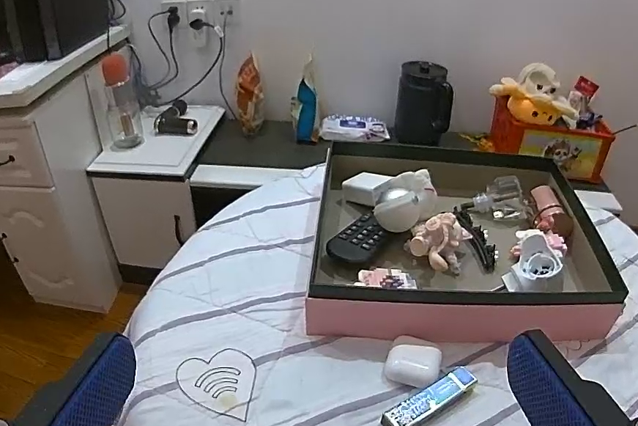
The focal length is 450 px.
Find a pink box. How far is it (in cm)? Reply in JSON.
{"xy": [464, 317], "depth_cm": 33.9}
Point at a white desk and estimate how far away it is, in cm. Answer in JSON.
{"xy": [20, 133], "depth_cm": 87.3}
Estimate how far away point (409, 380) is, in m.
0.319
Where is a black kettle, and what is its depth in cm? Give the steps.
Pixel: (421, 103)
Endpoints: (396, 100), (452, 107)
Size in the image = √((452 − 396)² + (107 − 100)²) = 56 px
True size ≈ 15.6 cm
Distance = focal length × true size / size in the image = 450 × 15.6 / 56 = 125.4 cm
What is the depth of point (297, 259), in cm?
43.9
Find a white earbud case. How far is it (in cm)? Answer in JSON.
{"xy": [410, 360], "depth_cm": 32.5}
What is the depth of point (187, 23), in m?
1.234
